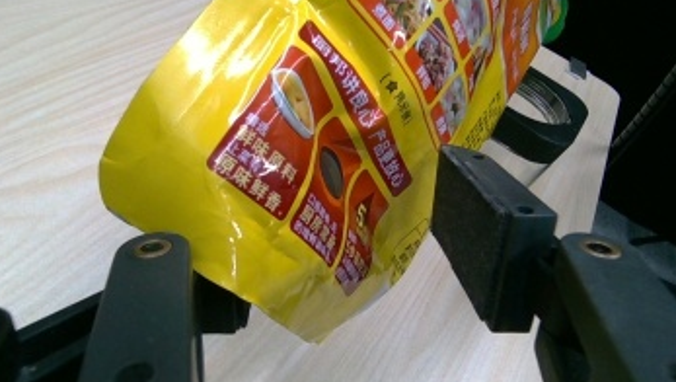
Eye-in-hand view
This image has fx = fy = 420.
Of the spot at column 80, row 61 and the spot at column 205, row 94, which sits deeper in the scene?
spot at column 80, row 61

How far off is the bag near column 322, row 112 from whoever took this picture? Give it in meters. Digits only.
0.09

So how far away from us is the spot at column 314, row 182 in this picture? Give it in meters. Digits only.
0.09

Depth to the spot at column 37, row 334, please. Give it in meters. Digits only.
0.06

